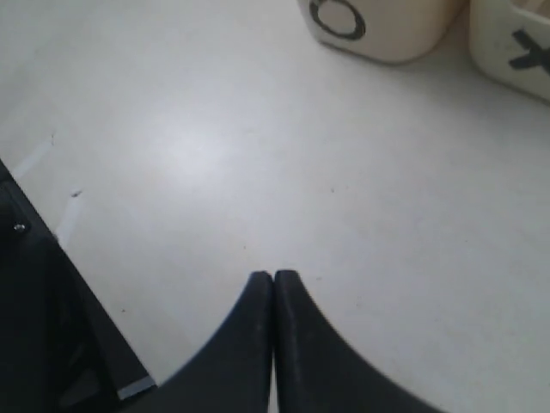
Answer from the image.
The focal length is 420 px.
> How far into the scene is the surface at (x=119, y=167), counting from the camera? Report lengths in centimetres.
49.8 centimeters
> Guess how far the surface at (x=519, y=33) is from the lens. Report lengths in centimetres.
31.7 centimeters
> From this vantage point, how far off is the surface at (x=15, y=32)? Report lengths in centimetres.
69.0 centimeters
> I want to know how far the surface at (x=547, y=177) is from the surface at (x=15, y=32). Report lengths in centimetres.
76.6 centimeters
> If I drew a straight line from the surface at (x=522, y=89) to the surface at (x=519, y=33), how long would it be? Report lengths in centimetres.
6.9 centimeters
